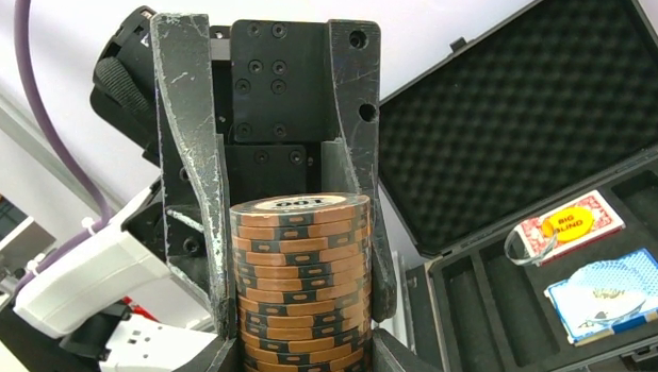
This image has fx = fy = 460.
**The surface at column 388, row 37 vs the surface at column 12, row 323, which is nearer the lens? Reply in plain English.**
The surface at column 12, row 323.

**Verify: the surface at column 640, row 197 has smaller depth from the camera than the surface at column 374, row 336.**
No

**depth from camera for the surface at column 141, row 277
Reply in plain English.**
352 millimeters from the camera.

